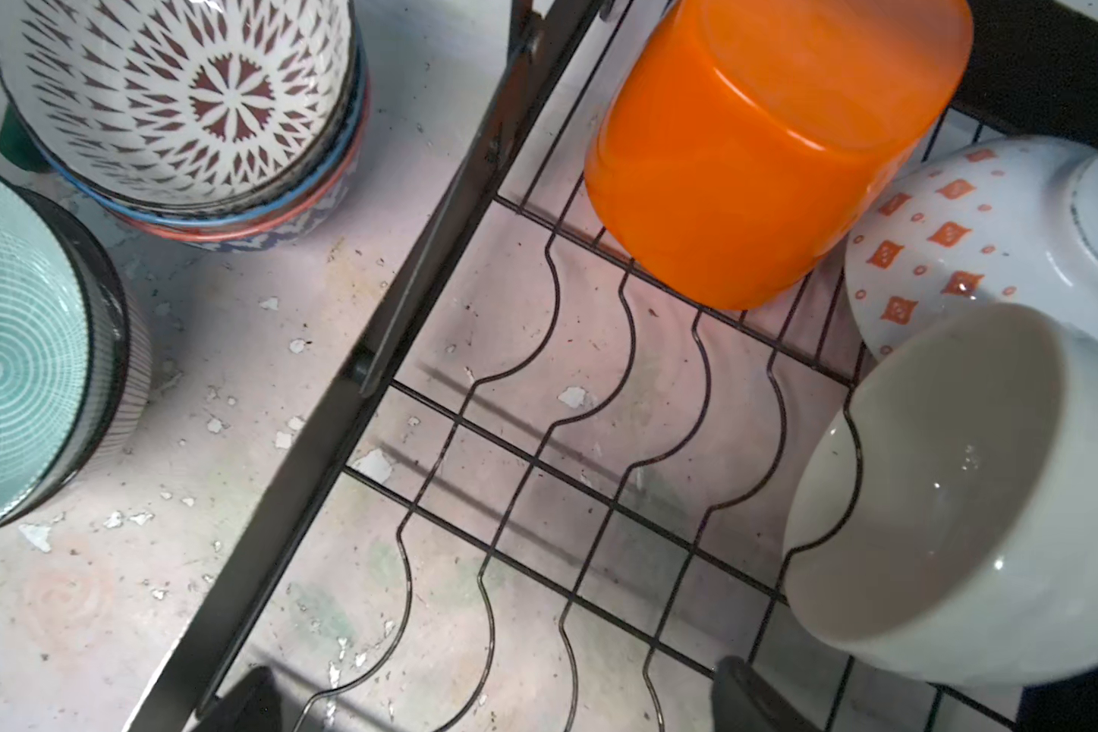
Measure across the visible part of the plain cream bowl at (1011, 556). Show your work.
Actual size ≈ 9.2 cm
Edges: (947, 682), (1081, 333)
Size in the image = sqrt((1081 - 947)^2 + (682 - 333)^2) = 374 px
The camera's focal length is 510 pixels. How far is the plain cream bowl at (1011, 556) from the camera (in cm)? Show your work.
Distance = focal length * actual size / size in the image = 510 * 9.2 / 374 = 12.5 cm
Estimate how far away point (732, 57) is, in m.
0.153
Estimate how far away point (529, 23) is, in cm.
14.1
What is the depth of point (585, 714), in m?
0.211
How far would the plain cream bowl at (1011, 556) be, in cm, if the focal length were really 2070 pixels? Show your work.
Distance = focal length * actual size / size in the image = 2070 * 9.2 / 374 = 50.9 cm
